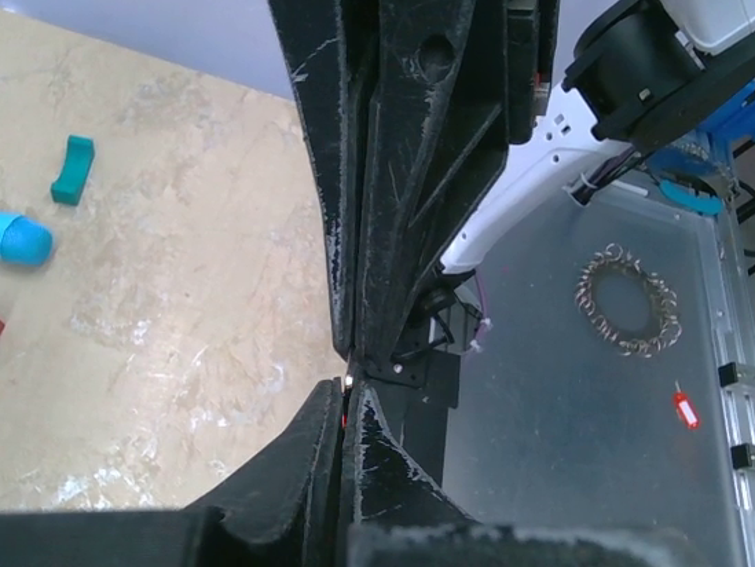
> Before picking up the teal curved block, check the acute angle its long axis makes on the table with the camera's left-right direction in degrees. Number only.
88
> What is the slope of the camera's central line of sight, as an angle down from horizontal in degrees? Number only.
58
